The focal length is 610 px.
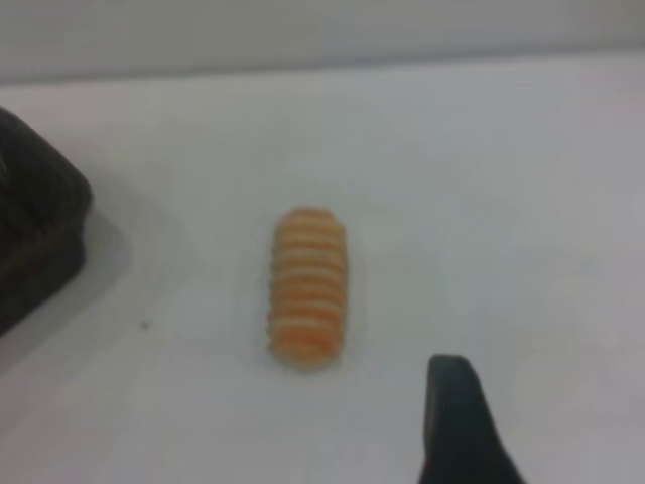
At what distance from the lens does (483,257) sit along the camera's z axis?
1.716 ft

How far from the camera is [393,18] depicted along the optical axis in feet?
2.122

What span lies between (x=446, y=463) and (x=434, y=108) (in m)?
0.586

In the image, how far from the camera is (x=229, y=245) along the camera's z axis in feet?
1.840

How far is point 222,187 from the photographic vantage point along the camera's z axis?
60.5cm

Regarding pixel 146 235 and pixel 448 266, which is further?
pixel 146 235

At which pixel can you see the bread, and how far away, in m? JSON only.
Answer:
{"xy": [306, 298], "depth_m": 0.468}

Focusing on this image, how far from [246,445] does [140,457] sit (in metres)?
0.079

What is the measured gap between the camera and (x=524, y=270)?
0.511 meters

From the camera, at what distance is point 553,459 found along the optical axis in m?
0.420

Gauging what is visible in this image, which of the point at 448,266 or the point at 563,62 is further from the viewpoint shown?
the point at 563,62

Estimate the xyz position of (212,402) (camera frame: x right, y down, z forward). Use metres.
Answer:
(-0.080, 0.119, 0.472)

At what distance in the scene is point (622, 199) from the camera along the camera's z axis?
21.41 inches

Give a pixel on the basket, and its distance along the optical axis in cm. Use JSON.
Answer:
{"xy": [35, 243], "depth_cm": 47.8}

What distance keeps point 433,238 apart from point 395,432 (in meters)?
0.178

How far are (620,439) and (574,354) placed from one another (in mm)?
66

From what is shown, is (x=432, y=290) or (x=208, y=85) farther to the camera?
(x=208, y=85)

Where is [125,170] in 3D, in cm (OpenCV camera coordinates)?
(-19.6, -7.8, 63.2)

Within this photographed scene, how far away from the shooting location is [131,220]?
59.2 centimetres
